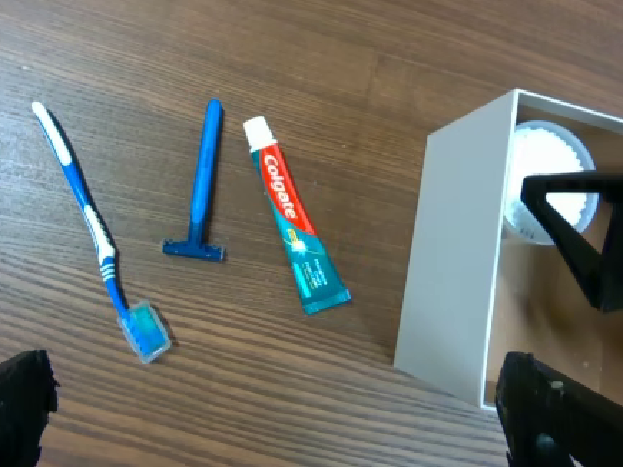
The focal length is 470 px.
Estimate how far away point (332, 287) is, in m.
0.330
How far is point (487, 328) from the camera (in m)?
0.251
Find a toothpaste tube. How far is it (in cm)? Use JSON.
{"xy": [322, 290], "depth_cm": 33.0}
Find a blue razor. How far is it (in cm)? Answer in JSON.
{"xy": [192, 247], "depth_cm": 31.8}
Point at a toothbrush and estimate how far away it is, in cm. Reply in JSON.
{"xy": [138, 318], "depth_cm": 30.5}
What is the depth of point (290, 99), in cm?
35.5
